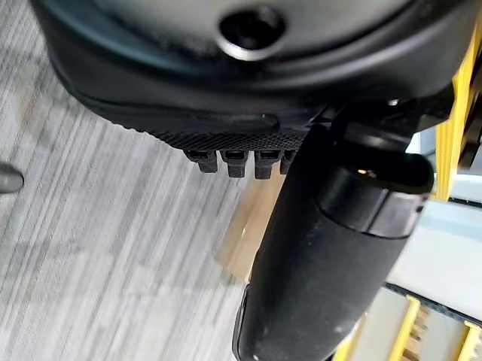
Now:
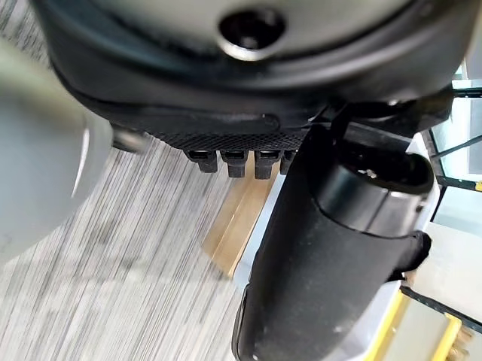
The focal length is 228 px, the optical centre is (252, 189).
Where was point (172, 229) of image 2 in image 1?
[192, 247]
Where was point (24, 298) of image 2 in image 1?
[81, 319]
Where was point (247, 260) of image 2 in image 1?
hidden
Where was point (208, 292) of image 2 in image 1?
[219, 297]
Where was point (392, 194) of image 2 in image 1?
on the gripper
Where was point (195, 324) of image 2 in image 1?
[209, 326]
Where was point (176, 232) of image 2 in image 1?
[195, 249]
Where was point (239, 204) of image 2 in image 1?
[246, 222]
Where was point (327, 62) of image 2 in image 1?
on the gripper
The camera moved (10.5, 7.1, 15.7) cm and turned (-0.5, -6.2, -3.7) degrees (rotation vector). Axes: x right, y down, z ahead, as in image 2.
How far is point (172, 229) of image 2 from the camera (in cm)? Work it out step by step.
Match in image 1: (192, 247)
Lens distortion: small
Without the rotation = (192, 247) rotated by (0.5, 6.2, 3.7) degrees = (214, 240)
Disparity in x = 214 − 172 = 42 px
Pixels from centre = 214 − 252 = -38 px
Depth = (focal length × move right − pixels from centre × move ahead) ÷ disparity = (228 × 10.5 − (-38) × 15.7) ÷ 42 = (2394 − (-596.6)) ÷ 42 = 2990.6 ÷ 42 = 71.2 cm
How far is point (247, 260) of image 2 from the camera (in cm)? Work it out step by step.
Match in image 1: hidden, so can't triangulate
Estimated depth ≈ 63.1 cm
